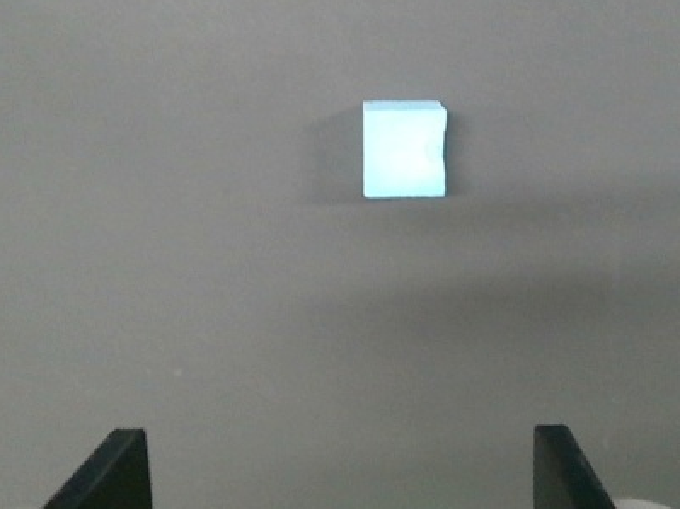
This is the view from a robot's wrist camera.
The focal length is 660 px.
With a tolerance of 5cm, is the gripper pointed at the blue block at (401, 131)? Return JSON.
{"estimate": false}
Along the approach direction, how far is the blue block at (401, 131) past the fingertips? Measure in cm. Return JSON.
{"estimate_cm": 30.6}
